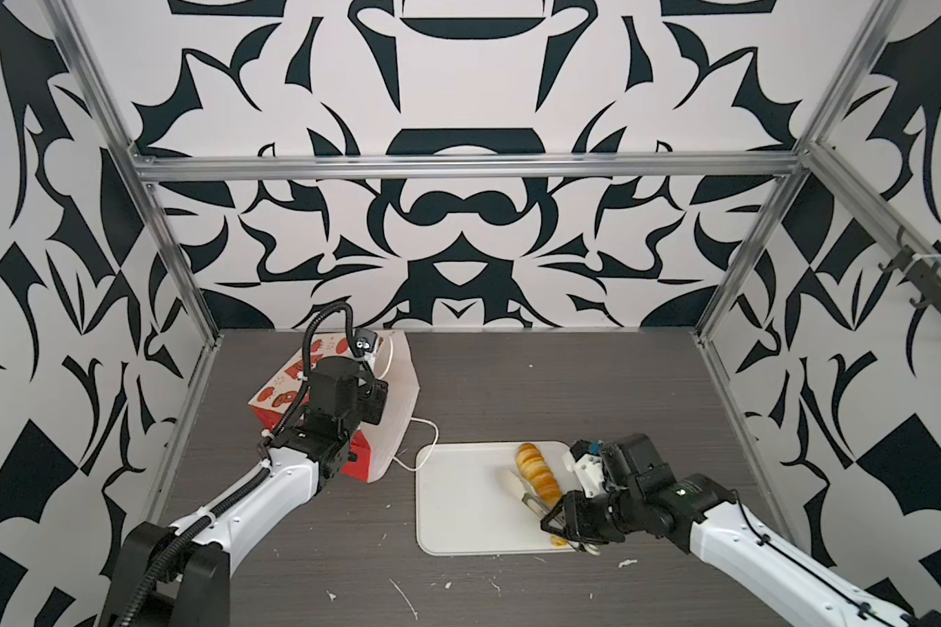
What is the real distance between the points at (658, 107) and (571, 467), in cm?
63.1
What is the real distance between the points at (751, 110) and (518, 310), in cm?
57.2
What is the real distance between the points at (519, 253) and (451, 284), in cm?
16.3
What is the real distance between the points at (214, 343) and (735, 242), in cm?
117.8
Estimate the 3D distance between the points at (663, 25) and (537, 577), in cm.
89.5
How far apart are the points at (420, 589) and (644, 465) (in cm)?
42.8
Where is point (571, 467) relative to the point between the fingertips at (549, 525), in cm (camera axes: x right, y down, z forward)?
2.7, -9.5, -2.8
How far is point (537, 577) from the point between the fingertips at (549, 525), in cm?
12.0
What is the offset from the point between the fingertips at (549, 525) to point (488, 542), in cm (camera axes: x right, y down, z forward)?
-8.7, 5.2, 8.3
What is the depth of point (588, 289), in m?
1.197
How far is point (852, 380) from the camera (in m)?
0.838
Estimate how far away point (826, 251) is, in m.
0.900
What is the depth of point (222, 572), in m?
0.450
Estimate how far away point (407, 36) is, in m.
0.808
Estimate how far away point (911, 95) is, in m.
0.773
